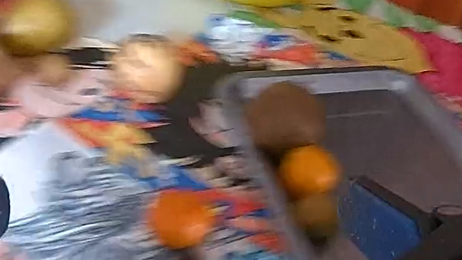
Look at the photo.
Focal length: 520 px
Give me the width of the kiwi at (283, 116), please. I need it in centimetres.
5.6 centimetres
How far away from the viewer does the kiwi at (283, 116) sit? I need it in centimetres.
34.7 centimetres
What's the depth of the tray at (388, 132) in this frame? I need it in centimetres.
40.1 centimetres
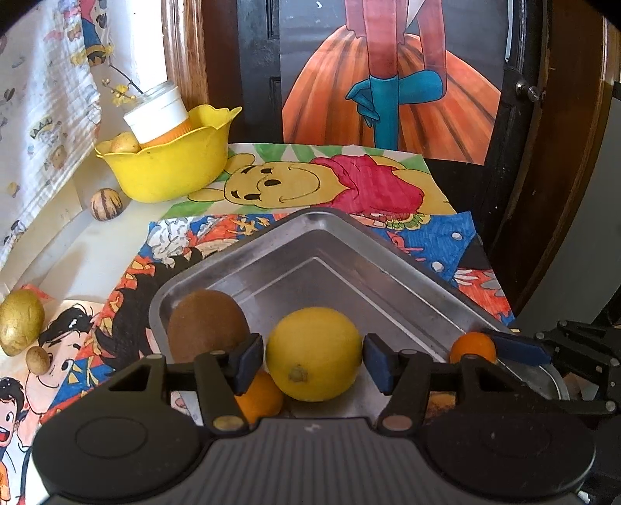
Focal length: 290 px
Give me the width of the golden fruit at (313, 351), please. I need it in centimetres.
4.5 centimetres
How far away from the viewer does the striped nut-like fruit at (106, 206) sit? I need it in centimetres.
32.1 centimetres
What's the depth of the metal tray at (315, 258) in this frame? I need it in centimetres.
25.8 centimetres
